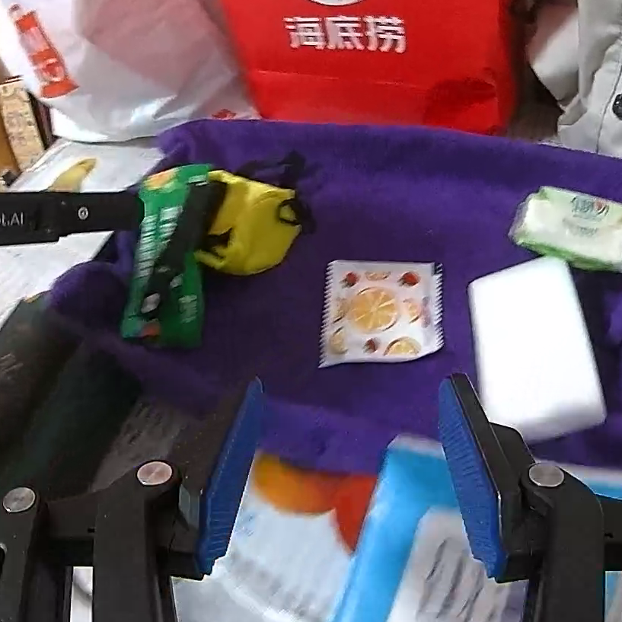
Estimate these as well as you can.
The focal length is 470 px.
If someone viewed this photo upside down, would the fruit-print sachet at x=379, y=315 look lower than the blue-white pack at x=417, y=585 to them? -> yes
If someone denied that the green snack packet at x=188, y=293 is nearer the camera than the dark booklet at x=29, y=403, would they be right or wrong? -> right
If a robot cleared objects in order of distance from the camera, farthest first, would the dark booklet at x=29, y=403 be cleared before the blue-white pack at x=417, y=585? -> yes
If the white sponge block at x=539, y=342 had been mistakenly moved to exactly where the yellow pouch at x=257, y=228 is, which way would it need to go back in the image, right or left? -> right
